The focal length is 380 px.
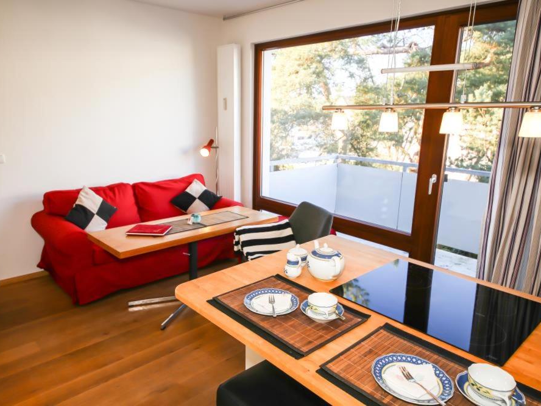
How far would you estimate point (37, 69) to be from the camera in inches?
139

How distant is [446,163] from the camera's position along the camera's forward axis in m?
3.14

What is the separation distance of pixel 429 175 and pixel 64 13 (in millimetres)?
3690

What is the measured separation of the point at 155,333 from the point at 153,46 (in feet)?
10.2

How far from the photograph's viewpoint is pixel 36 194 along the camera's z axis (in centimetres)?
368

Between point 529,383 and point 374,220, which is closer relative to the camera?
point 529,383

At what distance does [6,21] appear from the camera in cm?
331

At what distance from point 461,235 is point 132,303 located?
282cm

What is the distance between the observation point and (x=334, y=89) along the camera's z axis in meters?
3.92

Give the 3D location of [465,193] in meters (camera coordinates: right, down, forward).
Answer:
(1.55, -0.08, 3.08)

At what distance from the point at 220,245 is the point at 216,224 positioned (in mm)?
943

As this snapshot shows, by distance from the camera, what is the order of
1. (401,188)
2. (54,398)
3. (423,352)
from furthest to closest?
1. (401,188)
2. (54,398)
3. (423,352)

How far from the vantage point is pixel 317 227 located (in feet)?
10.3

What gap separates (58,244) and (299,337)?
8.24ft

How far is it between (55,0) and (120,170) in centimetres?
174

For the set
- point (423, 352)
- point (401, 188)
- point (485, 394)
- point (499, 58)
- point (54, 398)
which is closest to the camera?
point (485, 394)

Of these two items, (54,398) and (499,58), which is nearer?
(54,398)

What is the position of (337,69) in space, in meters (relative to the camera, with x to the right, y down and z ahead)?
(0.67, -1.35, 3.88)

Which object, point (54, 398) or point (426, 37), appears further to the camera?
point (426, 37)

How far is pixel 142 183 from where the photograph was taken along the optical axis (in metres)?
4.22

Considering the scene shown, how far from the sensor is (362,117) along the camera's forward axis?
3.67 m

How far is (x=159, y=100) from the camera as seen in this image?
4415mm

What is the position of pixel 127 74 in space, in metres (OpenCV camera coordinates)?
(-1.57, -1.41, 4.11)
